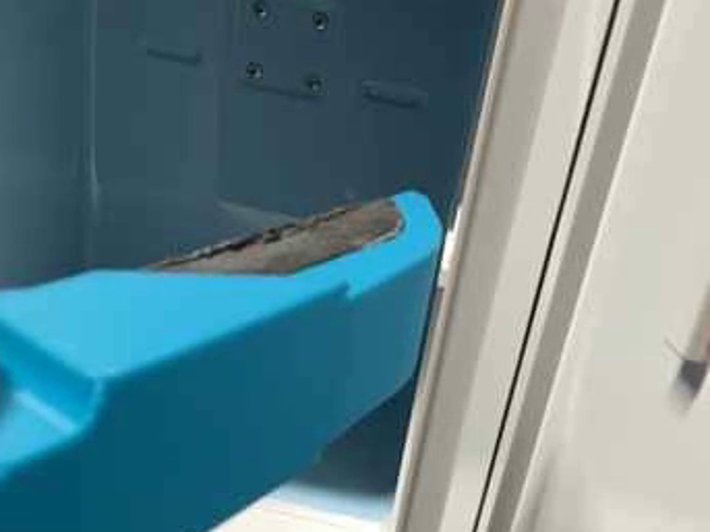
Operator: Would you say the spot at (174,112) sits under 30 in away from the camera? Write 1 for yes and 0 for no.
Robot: 1
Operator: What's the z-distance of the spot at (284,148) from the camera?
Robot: 47.5 cm
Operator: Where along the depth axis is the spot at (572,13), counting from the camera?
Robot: 21.6 cm
